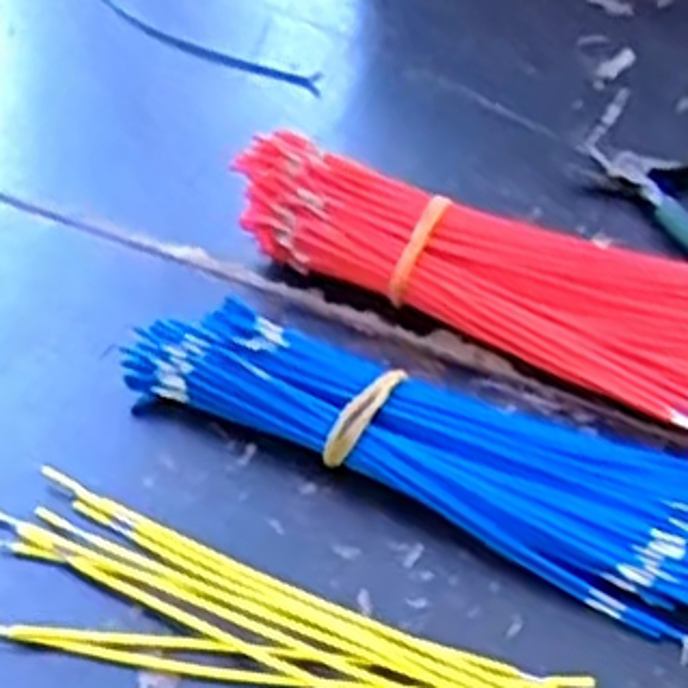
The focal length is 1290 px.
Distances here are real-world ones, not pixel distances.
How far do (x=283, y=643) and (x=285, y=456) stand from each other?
92 mm

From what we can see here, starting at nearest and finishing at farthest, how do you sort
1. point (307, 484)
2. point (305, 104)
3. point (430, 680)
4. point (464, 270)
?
1. point (430, 680)
2. point (307, 484)
3. point (464, 270)
4. point (305, 104)

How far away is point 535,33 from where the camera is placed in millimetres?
775

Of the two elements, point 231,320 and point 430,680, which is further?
point 231,320

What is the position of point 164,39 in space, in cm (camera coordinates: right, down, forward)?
(-10.4, -17.5, 76.2)

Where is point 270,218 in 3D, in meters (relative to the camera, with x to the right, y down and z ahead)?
(-0.032, -0.054, 0.565)

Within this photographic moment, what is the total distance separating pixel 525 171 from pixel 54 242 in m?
0.233

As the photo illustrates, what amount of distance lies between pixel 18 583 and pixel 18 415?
3.32 inches

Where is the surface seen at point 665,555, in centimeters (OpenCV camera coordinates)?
(11.0, 7.3, 43.8)

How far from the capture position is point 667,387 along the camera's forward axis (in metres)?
0.505

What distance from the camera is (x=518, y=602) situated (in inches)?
17.36

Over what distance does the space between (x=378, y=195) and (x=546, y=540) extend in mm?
183

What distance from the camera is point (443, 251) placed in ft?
1.784

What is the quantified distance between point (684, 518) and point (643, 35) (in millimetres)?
403

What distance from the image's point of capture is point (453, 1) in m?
0.796

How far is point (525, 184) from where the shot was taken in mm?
644

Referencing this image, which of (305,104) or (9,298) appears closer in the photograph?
(9,298)

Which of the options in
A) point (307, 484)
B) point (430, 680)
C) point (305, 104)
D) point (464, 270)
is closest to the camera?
point (430, 680)

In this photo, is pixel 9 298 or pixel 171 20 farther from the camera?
pixel 171 20

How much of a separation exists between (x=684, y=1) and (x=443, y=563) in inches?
19.75

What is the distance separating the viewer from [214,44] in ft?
2.479

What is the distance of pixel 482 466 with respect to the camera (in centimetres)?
46.8

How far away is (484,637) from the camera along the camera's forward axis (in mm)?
426
